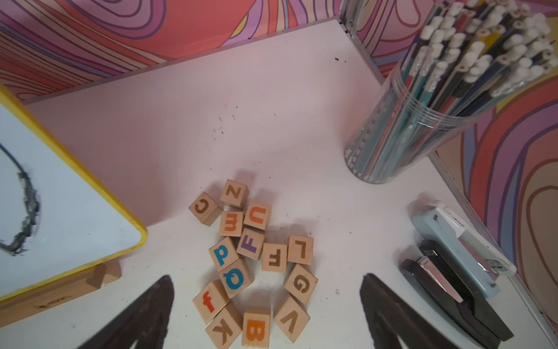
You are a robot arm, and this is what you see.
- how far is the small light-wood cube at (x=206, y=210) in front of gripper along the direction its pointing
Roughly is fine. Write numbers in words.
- Fifteen centimetres
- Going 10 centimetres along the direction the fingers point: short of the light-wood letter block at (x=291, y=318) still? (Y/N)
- N
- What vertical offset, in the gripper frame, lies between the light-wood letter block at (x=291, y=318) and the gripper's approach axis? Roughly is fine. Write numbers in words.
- Down: fourteen centimetres
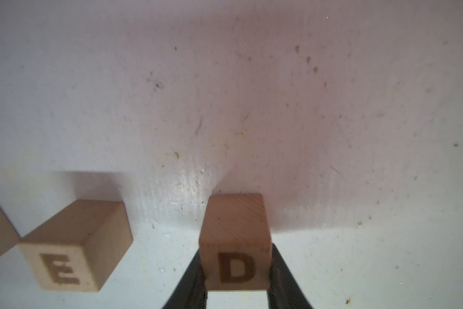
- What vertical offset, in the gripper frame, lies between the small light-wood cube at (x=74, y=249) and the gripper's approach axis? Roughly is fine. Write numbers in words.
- Up: two centimetres
